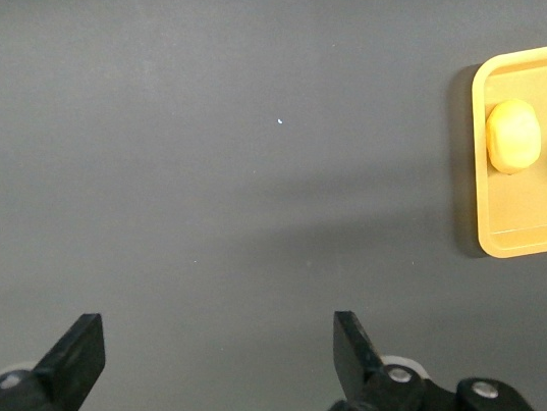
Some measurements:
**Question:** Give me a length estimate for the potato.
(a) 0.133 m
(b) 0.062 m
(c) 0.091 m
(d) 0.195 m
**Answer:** c

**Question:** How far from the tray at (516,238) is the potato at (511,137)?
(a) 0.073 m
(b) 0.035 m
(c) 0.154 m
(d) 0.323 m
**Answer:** c

